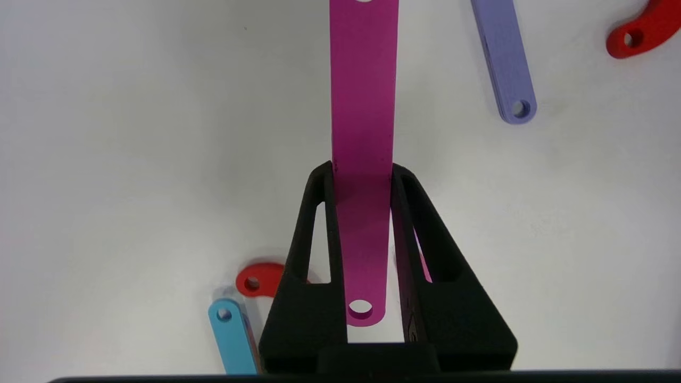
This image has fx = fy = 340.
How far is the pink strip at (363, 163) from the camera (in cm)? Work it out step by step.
Real size ≈ 2.1 cm
Opposite edges: (332, 163), (392, 163)
Apparent size = 392 − 332 = 60 px
Depth = focal length × real size / apparent size = 340 × 2.1 / 60 = 11.9 cm
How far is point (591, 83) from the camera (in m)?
0.191
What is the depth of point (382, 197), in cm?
12.7
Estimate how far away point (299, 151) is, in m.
0.204
